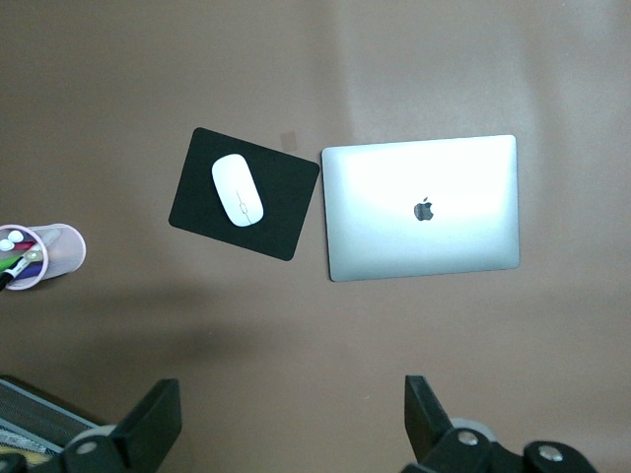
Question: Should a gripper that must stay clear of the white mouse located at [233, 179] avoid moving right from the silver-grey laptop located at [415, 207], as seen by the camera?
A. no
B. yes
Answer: A. no

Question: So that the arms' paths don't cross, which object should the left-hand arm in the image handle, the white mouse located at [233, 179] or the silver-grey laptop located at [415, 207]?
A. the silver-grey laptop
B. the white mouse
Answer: B. the white mouse

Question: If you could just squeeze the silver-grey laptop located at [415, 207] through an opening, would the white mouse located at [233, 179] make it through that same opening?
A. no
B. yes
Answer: B. yes

